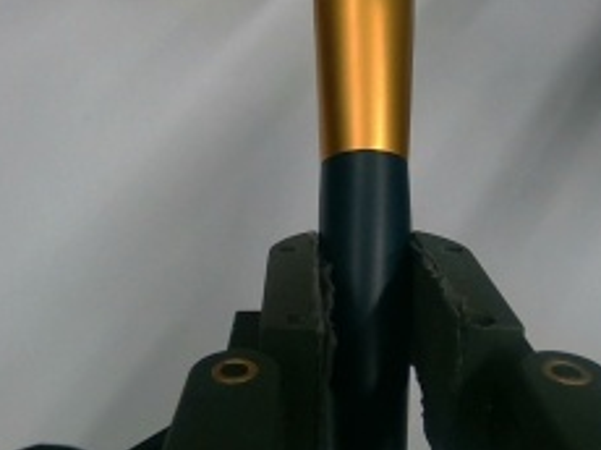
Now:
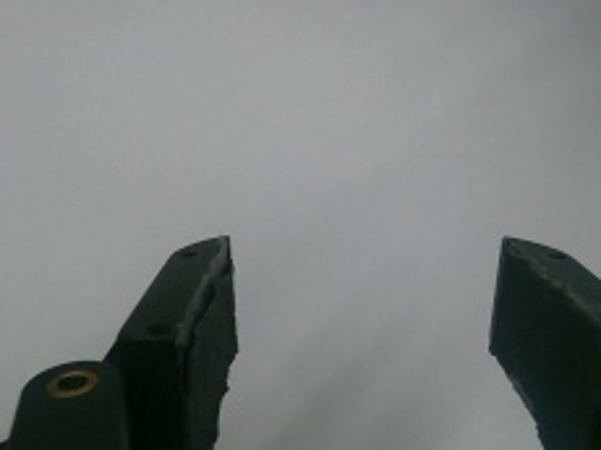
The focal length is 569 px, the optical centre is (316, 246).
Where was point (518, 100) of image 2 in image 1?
[493, 209]
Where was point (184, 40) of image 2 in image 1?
[58, 225]
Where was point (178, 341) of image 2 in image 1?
on the gripper
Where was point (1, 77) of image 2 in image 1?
out of view
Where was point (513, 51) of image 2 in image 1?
[478, 123]
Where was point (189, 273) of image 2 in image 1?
on the gripper
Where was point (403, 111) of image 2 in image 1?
hidden
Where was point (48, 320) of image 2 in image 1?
out of view
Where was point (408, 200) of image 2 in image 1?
hidden
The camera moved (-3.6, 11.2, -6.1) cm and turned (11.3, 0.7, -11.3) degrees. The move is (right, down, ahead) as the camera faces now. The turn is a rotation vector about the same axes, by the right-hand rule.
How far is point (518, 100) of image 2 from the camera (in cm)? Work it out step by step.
In image 1: (493, 209)
Lens distortion: small
Corrected for the turn = (493, 209) rotated by (-11.3, -0.7, 11.3) degrees = (480, 356)
Parallax in y = 356 - 100 = 256 px
Pixels from centre = 356 - 246 = 110 px
Depth = (focal length * move down - pixels from centre * move ahead) / parallax = (569 * 11.2 - 110 * (-6.1)) / 256 = (6372.8 - (-671)) / 256 = 7043.8 / 256 = 27.5 cm
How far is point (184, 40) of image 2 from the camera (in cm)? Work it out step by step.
In image 1: (58, 225)
Lens distortion: small
Corrected for the turn = (58, 225) rotated by (-11.3, -0.7, 11.3) degrees = (47, 286)
Parallax in y = 286 - 40 = 246 px
Pixels from centre = 286 - 246 = 40 px
Depth = (focal length * move down - pixels from centre * move ahead) / parallax = (569 * 11.2 - 40 * (-6.1)) / 246 = (6372.8 - (-244)) / 246 = 6616.8 / 246 = 26.9 cm
